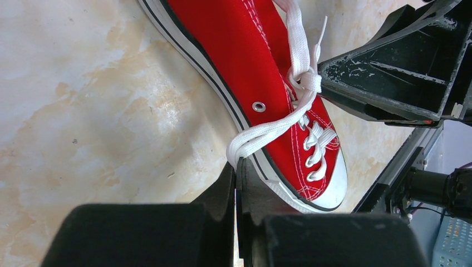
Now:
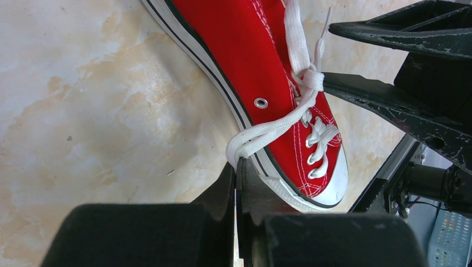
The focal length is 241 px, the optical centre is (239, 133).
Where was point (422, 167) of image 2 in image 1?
[424, 173]
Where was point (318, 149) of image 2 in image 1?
[316, 152]
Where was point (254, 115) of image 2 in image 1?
[252, 118]
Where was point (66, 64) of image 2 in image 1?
[73, 70]
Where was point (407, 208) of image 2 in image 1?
[410, 214]
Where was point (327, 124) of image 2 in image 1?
[324, 128]
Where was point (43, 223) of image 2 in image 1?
[48, 222]
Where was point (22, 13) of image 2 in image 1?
[34, 24]
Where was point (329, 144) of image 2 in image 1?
[327, 147]
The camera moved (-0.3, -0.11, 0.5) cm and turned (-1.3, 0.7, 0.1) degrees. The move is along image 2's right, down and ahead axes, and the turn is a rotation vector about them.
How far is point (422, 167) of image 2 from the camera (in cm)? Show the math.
In image 1: (424, 173)
Lens distortion: small
With the camera's turn undone = (424, 173) rotated by (1.3, -0.7, -0.1) degrees = (419, 167)
Disparity in x = 419 − 422 = -3 px, too small to triangulate
Estimated depth ≈ 46.1 cm
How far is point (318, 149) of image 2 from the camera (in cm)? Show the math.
In image 1: (316, 152)
Lens distortion: small
With the camera's turn undone = (316, 152) rotated by (1.3, -0.7, -0.1) degrees = (313, 146)
Disparity in x = 313 − 318 = -5 px, too small to triangulate
Estimated depth ≈ 16.7 cm
